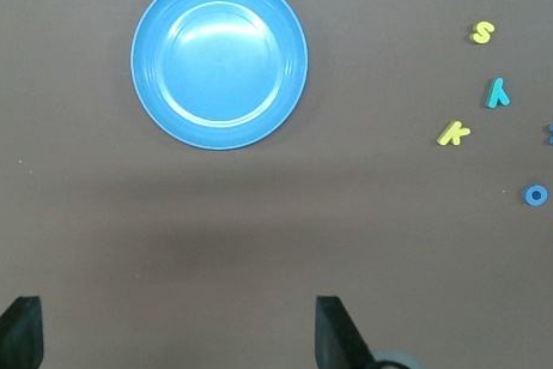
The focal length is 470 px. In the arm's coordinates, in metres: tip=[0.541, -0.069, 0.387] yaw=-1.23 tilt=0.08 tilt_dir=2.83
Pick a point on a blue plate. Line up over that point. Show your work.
Blue plate: at (220, 47)
Going straight down, the gripper lands at: (217, 134)
Offset right in the image ~ 0.006 m
Offset up in the image ~ 0.100 m
Image right, in the arm's axes = (cos(yaw), sin(yaw)) = (cos(-1.23), sin(-1.23)) = (0.334, -0.942)
Image up, in the arm's axes = (-sin(yaw), cos(yaw)) = (0.942, 0.334)
Move = offset right * image right + offset up * image up = 0.006 * (0.334, -0.942) + 0.100 * (0.942, 0.334) = (0.096, 0.028) m
Goal = tip + move = (0.541, -0.069) + (0.096, 0.028) = (0.637, -0.041) m
Distance to move = sqrt(0.096**2 + 0.028**2) = 0.100 m
Lined up before the move (within 0.02 m)? 0.100 >= 0.02, so no
